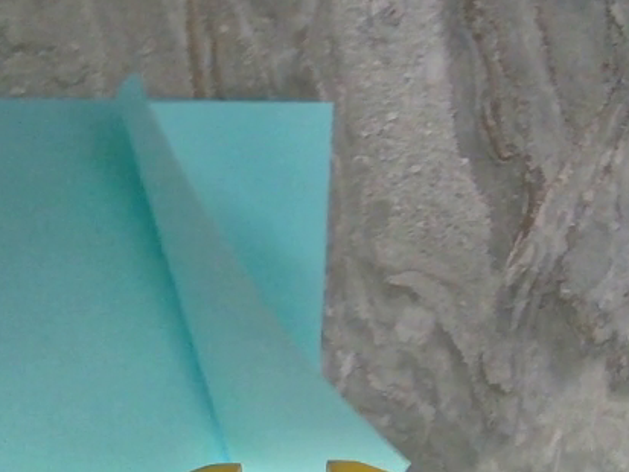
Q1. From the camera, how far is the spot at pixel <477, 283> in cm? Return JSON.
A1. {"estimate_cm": 25.4}

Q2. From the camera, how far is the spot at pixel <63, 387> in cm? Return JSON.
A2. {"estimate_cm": 13.5}

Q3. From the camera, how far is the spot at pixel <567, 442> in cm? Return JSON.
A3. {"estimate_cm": 35.5}

